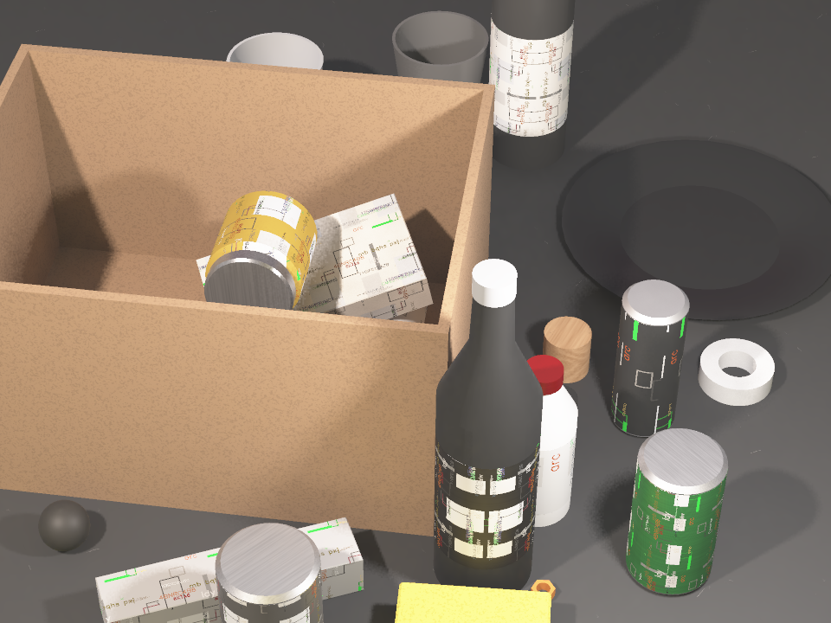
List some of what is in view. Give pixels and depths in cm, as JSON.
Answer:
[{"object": "can", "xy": [675, 510], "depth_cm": 140.3}, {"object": "bottle", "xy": [487, 446], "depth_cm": 134.8}]

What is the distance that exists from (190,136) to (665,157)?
1.549ft

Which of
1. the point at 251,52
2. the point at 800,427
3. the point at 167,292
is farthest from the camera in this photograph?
the point at 251,52

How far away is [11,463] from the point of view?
5.007 ft

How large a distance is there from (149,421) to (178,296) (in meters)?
0.262

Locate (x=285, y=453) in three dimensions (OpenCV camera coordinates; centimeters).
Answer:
(-9.9, 10.9, 147.3)

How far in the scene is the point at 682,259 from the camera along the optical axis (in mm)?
1752

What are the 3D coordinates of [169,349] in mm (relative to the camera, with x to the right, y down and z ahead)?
(-180, 28, 1414)

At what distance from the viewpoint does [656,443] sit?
142.1 centimetres

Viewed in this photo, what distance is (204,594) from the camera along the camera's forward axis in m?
1.424

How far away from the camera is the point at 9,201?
63.16 inches

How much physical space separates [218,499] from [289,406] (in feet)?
0.425

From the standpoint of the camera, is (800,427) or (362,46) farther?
(362,46)

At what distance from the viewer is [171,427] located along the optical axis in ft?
4.828

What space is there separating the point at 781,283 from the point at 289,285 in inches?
18.99

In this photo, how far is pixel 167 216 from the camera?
5.642ft

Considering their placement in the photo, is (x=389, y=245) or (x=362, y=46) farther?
(x=362, y=46)

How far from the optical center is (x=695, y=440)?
1.423m
